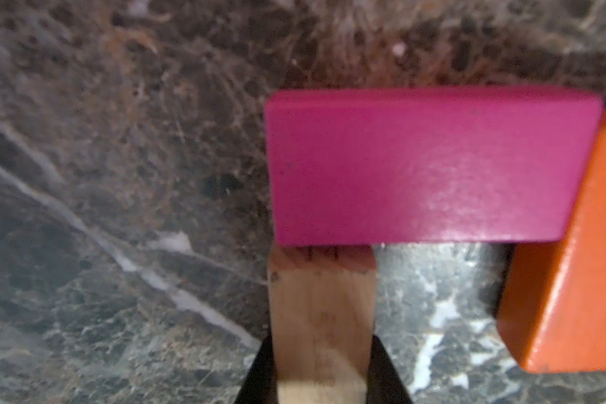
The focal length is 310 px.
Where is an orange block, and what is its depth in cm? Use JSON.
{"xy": [587, 291], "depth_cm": 6.9}
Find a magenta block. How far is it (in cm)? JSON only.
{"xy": [431, 164], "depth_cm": 5.8}
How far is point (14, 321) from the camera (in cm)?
9.4
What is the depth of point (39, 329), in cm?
9.6
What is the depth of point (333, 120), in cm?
5.5
